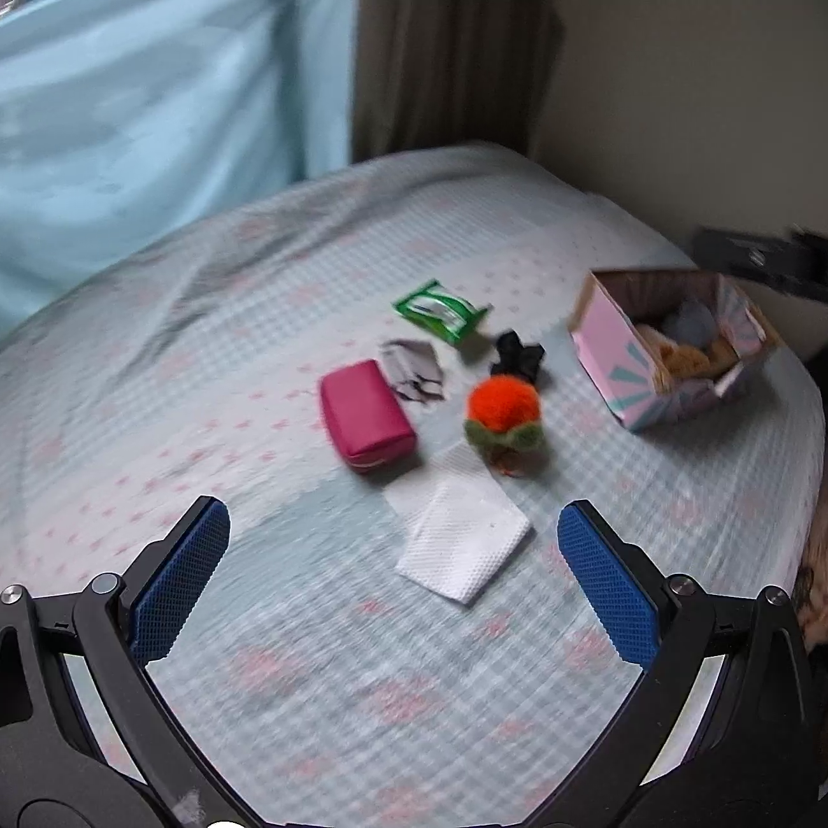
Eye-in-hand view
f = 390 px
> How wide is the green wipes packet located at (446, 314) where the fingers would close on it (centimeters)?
5.1
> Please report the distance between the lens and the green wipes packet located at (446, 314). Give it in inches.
17.7
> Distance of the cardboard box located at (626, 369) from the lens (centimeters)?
38.6
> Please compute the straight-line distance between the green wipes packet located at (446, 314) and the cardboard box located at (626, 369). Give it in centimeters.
21.9
